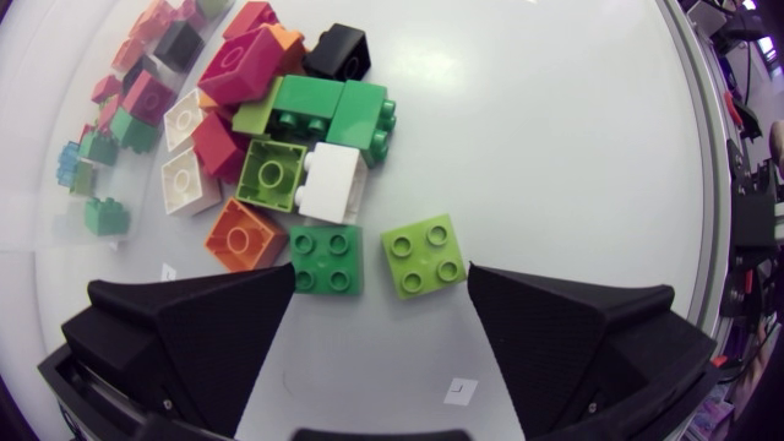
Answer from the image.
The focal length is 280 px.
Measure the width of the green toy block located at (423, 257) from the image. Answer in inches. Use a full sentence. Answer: The real-world width of the green toy block located at (423, 257) is close to 1.2 inches.
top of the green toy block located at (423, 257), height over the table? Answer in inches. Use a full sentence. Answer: Measured up from the table, the highest point of the green toy block located at (423, 257) is at 0.9 inches.
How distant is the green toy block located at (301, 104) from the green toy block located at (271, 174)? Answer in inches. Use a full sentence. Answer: As the crow flies, the green toy block located at (271, 174) to the green toy block located at (301, 104) is 1.5 inches.
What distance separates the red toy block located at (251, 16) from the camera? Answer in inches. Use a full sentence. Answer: The camera sees the red toy block located at (251, 16) at a depth of 5.1 inches.
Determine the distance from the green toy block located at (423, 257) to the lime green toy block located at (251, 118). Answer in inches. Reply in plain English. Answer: Straight-line distance, the green toy block located at (423, 257) to the lime green toy block located at (251, 118): 4.1 inches.
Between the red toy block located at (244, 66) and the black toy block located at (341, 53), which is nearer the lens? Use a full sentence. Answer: Of the black toy block located at (341, 53) and the red toy block located at (244, 66), nearest the camera position is the red toy block.
